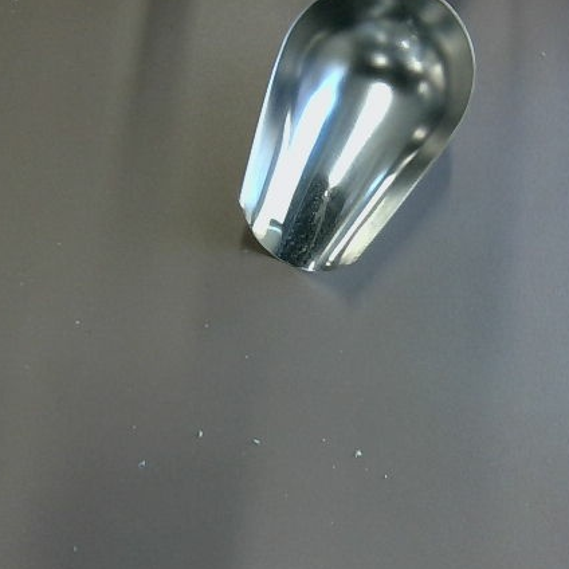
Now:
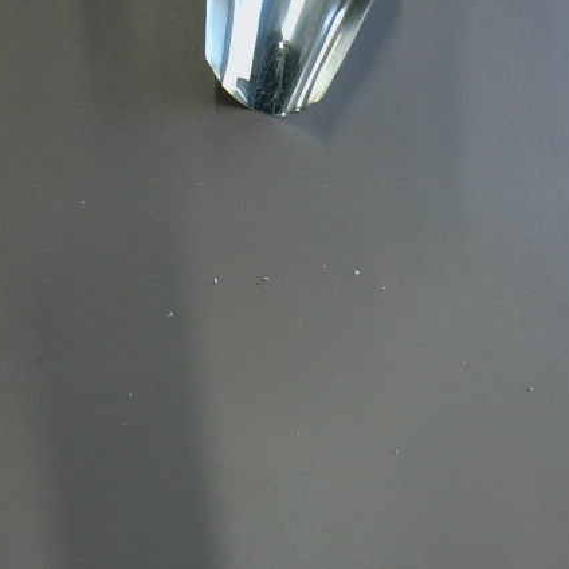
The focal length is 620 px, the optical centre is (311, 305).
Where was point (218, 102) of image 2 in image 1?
[243, 244]
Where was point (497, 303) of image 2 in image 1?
[511, 518]
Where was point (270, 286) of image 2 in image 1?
[259, 451]
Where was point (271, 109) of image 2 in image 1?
[298, 262]
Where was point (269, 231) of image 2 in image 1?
[270, 389]
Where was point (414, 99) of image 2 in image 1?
[449, 278]
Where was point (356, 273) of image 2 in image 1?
[357, 453]
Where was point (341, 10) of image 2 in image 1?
[390, 175]
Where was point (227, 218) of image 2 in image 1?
[228, 366]
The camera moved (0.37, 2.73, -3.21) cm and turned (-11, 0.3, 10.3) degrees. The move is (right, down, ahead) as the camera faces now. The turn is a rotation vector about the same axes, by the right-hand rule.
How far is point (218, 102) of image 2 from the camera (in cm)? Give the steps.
In image 1: (243, 244)
Lens distortion: small
Without the rotation = (243, 244) rotated by (11, -0.3, -10.3) degrees = (216, 135)
Parallax in y = 135 - 102 = 33 px
Pixels from centre = 135 - 305 = -170 px
Depth = (focal length · move down - pixels from centre · move ahead) / parallax = (620 · 2.73 - (-170) · (-3.21)) / 33 = (1692.6 - 545.7) / 33 = 1146.9 / 33 = 34.8 cm
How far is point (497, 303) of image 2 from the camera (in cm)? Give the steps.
In image 1: (511, 518)
Lens distortion: small
Without the rotation = (511, 518) rotated by (11, -0.3, -10.3) degrees = (523, 355)
Parallax in y = 355 - 303 = 52 px
Pixels from centre = 355 - 305 = 50 px
Depth = (focal length · move down - pixels from centre · move ahead) / parallax = (620 · 2.73 - 50 · (-3.21)) / 52 = (1692.6 - (-160.5)) / 52 = 1853.1 / 52 = 35.6 cm
